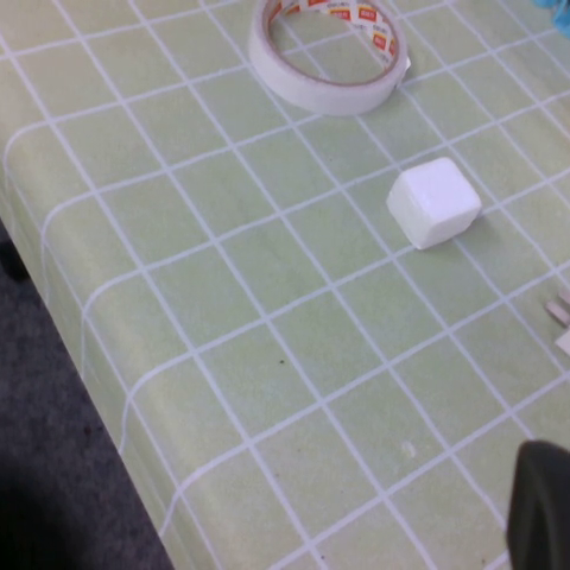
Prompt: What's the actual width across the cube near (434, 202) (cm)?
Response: To fit around the cube near (434, 202), the fingers should spread 4.2 centimetres.

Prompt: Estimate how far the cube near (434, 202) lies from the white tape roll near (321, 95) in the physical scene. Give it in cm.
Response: The segment joining the white tape roll near (321, 95) and the cube near (434, 202) has a length of 9.6 centimetres.

